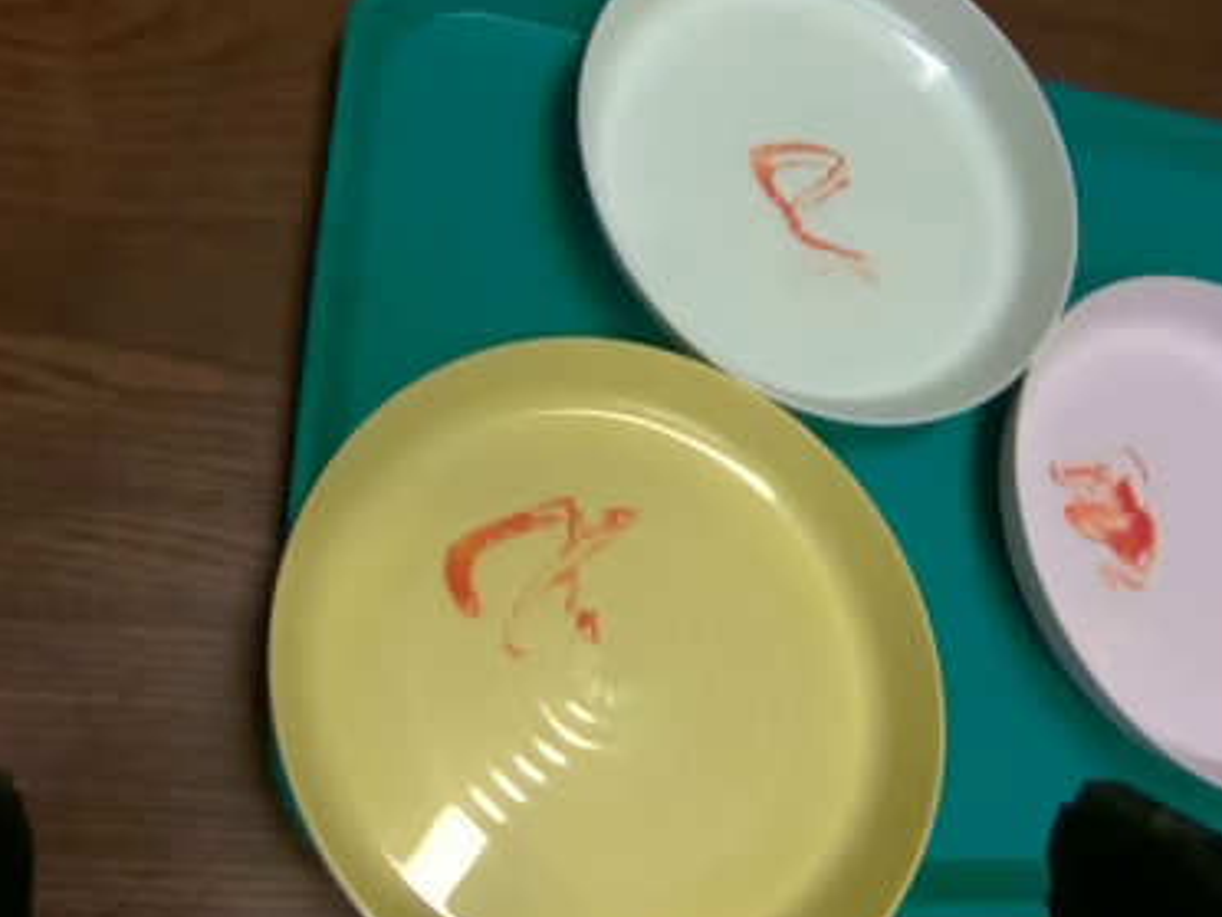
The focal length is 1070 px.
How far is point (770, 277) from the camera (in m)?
0.356
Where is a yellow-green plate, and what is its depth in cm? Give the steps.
Location: (609, 665)
Edges: (274, 686), (937, 686)
Apparent size = 937 - 274 = 663 px
Actual size ~ 18.1 cm
Distance from the camera = focal length * actual size / apparent size = 1070 * 18.1 / 663 = 29.2 cm
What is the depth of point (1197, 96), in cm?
46.6
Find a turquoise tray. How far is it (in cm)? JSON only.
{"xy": [461, 267], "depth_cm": 33.5}
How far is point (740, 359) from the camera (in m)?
0.342
